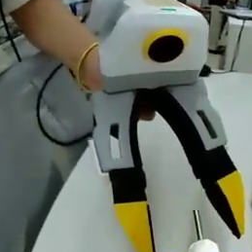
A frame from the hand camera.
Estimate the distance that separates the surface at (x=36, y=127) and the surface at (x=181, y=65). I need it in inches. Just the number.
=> 9.4
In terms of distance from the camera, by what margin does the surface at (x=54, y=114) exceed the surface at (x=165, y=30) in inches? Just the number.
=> 8.0
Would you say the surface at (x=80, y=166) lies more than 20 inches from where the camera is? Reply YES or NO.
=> NO
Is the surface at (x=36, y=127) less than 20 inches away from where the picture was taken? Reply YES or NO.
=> YES
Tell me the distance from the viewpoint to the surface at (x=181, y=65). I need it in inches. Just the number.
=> 5.3
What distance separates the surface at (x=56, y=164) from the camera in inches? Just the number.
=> 12.2
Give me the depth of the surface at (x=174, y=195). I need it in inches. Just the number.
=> 8.1
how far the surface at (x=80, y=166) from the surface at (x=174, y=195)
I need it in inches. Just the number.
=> 5.3
